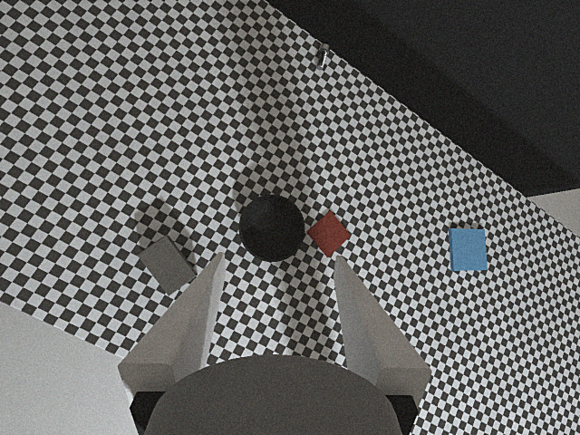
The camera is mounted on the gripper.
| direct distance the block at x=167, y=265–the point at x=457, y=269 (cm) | 42.3 |
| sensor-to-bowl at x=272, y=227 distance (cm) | 40.8 |
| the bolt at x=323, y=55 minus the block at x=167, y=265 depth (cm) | 10.1 |
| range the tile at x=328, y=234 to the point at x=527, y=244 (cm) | 37.5 |
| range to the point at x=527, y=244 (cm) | 53.0 |
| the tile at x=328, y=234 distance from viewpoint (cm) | 42.8 |
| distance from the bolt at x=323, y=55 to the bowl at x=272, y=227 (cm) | 26.5 |
